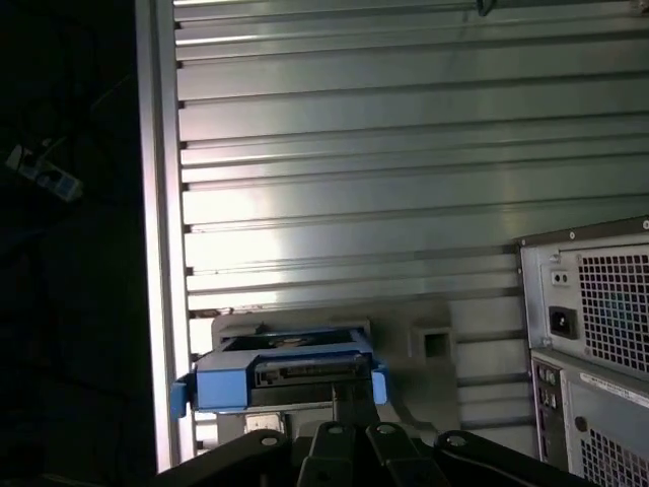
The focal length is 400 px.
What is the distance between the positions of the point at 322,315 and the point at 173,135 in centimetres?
21.9

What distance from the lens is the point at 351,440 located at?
0.104 m

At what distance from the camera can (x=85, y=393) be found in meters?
1.166

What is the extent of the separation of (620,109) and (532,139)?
0.090 m

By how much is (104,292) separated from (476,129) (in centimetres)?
115.6

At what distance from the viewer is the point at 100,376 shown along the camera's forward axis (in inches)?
46.00

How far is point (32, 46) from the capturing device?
48.18 inches

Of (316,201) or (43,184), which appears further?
(43,184)

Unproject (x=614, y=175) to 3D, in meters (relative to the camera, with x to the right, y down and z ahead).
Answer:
(0.274, -0.070, 0.376)

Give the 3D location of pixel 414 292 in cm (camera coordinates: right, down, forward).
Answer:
(8.3, 4.0, 37.0)

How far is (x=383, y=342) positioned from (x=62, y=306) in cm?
116.3

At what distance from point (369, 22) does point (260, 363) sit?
0.334 m

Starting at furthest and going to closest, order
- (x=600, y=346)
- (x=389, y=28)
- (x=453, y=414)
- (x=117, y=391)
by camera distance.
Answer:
1. (x=117, y=391)
2. (x=389, y=28)
3. (x=453, y=414)
4. (x=600, y=346)

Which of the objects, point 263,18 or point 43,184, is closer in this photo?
point 263,18

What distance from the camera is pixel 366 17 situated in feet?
1.261

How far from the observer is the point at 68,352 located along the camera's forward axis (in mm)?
1169

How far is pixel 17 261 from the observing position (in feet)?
3.848

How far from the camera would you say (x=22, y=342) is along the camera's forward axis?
3.817ft

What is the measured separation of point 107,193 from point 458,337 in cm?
116.6

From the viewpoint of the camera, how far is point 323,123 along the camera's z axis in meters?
0.378

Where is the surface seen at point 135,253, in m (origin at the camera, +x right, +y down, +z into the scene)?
(-0.564, 0.013, 1.191)

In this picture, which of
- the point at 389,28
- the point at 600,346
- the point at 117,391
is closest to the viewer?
the point at 600,346

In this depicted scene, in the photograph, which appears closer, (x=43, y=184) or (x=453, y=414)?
(x=453, y=414)
